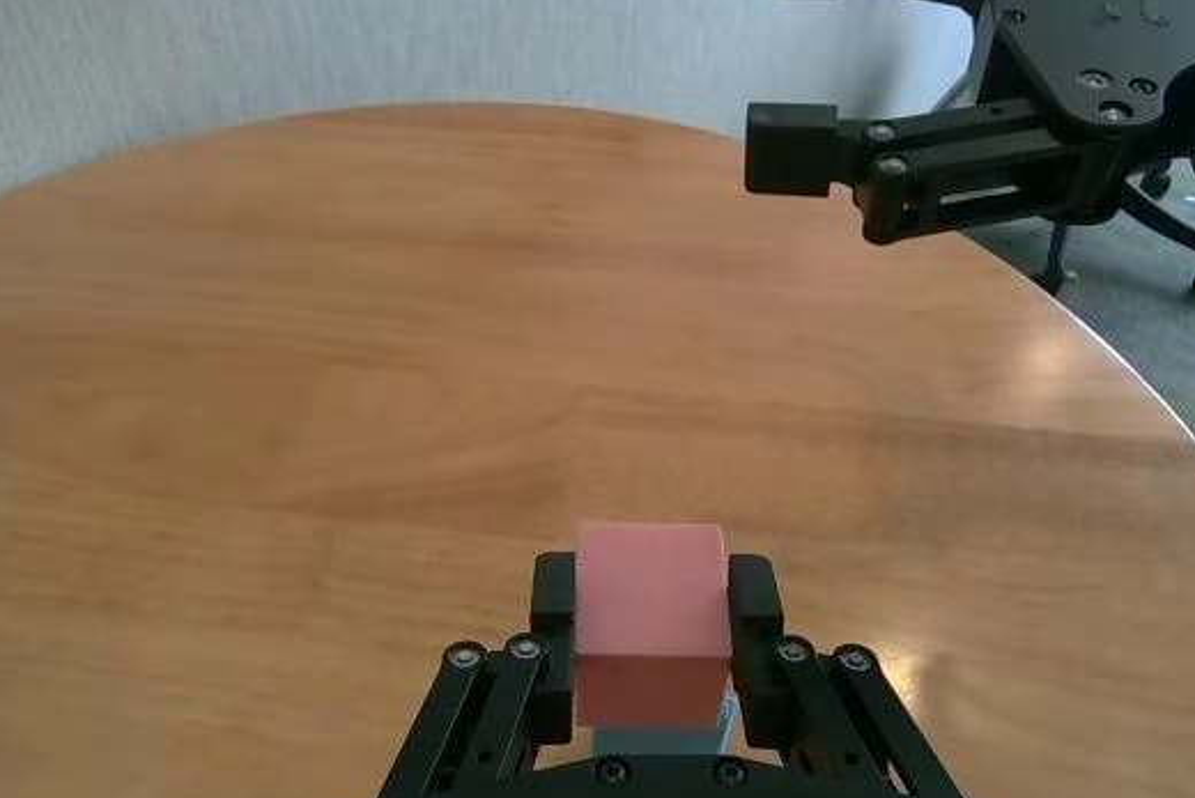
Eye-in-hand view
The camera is 246 mm above the tabletop.
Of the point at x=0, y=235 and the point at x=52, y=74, the point at x=0, y=235 is lower.
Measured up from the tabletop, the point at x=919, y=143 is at 162 mm.
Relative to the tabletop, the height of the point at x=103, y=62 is 43 mm.
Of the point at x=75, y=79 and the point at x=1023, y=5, the point at x=75, y=79 is lower.
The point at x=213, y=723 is 0 mm above the tabletop.
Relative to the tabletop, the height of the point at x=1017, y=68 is 169 mm.
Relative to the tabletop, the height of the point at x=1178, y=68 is 175 mm.
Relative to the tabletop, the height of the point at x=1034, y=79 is 171 mm.
